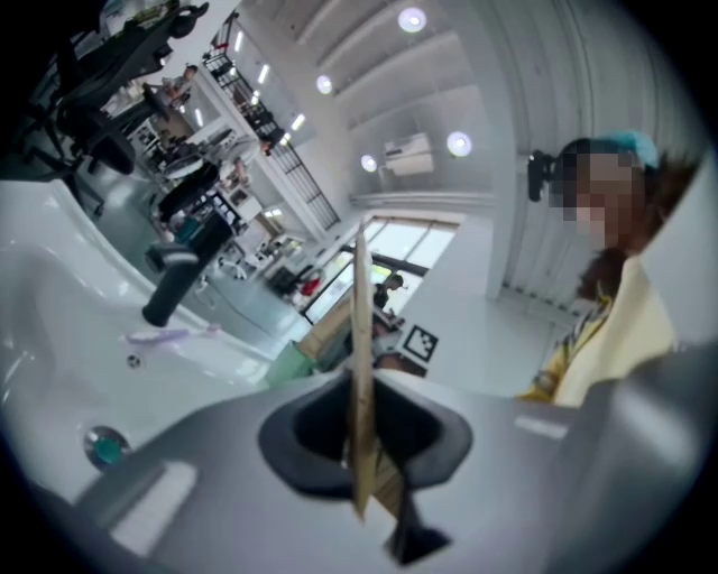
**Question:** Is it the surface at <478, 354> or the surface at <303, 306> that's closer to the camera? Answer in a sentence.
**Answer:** Of the two, the surface at <478, 354> and the surface at <303, 306>, the one nearest the camera is the surface at <478, 354>.

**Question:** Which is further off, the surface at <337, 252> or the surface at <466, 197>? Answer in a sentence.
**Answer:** In this photo, of the surface at <337, 252> and the surface at <466, 197>, the more distant one is the surface at <337, 252>.

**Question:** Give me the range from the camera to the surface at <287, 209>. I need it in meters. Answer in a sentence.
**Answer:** The camera sees the surface at <287, 209> at a depth of 5.81 m.

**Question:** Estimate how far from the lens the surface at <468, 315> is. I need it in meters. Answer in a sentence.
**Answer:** The camera is separated from the surface at <468, 315> by 2.27 m.

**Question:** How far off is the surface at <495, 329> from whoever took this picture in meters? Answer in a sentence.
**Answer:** The distance between the camera and the surface at <495, 329> comes out to 1.96 m.

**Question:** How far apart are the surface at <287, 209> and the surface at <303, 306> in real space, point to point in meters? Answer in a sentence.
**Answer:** The actual distance between the surface at <287, 209> and the surface at <303, 306> is close to 3.94 m.

